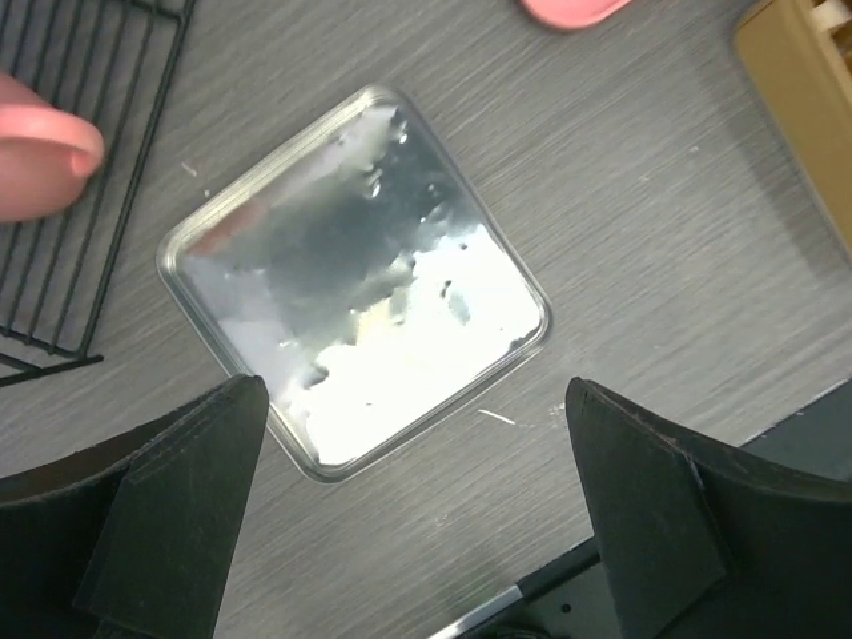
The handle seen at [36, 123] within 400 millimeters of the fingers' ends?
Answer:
Yes.
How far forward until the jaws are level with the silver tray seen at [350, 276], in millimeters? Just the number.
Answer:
146
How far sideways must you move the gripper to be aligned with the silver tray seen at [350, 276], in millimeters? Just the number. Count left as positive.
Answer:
42
